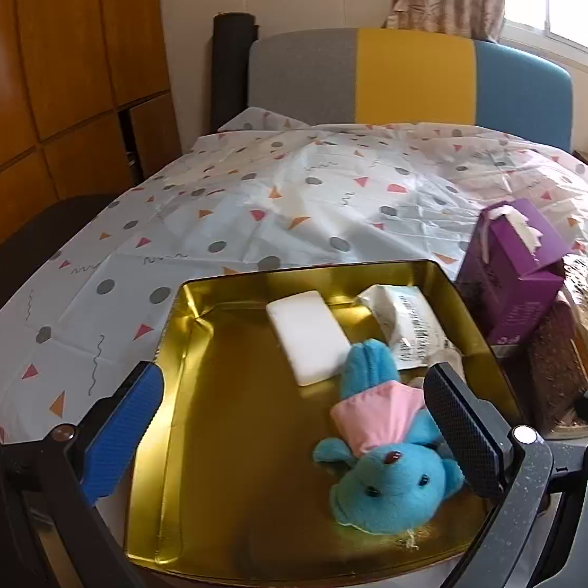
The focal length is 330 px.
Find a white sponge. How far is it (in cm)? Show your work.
Location: (309, 336)
Opposite edges: (283, 347), (338, 323)
Apparent size = sqrt((338 - 283)**2 + (347 - 323)**2) = 60 px
Real size ~ 5.8 cm
Depth = focal length * real size / apparent size = 330 * 5.8 / 60 = 31.9 cm
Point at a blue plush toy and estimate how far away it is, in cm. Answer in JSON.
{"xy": [388, 469], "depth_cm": 15.4}
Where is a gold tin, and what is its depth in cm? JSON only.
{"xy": [200, 429], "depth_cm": 25.0}
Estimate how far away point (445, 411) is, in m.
0.09
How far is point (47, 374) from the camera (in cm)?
29.3
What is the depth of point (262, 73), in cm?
97.4
